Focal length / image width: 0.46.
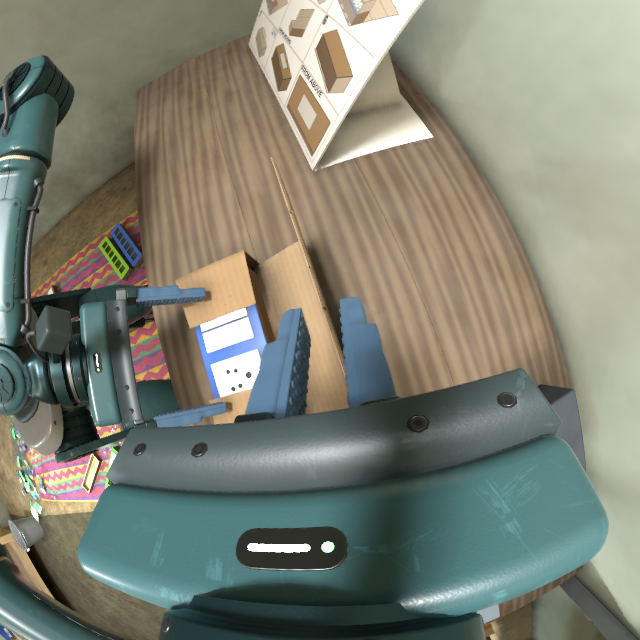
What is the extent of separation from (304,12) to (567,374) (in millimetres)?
634

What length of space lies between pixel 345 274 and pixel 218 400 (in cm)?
20.7

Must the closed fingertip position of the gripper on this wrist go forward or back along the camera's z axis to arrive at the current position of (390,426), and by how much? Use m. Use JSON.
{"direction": "back", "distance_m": 0.095}

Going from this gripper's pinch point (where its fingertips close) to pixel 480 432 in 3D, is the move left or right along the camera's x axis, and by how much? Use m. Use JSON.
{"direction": "right", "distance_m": 0.029}

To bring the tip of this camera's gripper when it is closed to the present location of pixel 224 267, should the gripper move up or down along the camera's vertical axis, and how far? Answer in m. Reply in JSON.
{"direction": "up", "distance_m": 0.057}

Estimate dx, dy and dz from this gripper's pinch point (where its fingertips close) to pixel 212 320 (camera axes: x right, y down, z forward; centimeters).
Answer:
(-12.0, 0.1, 15.7)

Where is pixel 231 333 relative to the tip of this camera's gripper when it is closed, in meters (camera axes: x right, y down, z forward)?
(-0.096, 0.014, 0.150)

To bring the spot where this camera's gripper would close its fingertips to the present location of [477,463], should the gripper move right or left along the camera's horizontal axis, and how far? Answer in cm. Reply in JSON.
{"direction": "right", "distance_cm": 2.6}

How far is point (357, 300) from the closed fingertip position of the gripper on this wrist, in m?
0.022

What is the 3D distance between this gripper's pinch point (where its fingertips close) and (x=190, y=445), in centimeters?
10.0

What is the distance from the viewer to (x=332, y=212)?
36.7 cm

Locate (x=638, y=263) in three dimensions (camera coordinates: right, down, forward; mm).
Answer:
(288, -51, 152)

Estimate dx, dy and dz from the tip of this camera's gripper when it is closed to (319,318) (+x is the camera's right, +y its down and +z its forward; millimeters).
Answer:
(-3, -2, 175)

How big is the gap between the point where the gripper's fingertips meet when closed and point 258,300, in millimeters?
199

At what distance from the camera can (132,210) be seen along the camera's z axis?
137.1 centimetres

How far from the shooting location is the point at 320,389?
0.331 meters

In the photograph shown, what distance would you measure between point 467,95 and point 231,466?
0.461 m

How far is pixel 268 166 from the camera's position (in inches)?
15.21

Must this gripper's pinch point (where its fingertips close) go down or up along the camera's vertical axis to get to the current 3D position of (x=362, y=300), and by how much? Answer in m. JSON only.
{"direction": "up", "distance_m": 0.023}

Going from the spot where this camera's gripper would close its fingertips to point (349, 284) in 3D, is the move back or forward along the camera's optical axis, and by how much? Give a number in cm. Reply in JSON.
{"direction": "forward", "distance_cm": 20.2}
